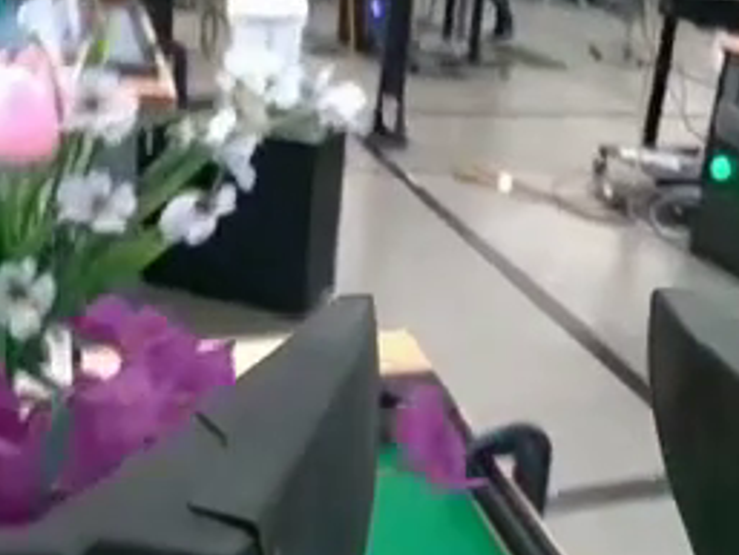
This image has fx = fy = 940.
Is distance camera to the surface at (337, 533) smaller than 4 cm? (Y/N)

N

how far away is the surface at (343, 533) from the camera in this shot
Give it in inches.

It's 3.4 in away.

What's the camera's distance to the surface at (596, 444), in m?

Roughly 2.320 m from the viewpoint.

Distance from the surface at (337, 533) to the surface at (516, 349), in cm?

Around 270.6 cm.

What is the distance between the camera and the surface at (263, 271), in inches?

Close to 111.6 in.

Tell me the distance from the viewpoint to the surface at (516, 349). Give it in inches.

The camera is 108.2 in from the surface at (516, 349).

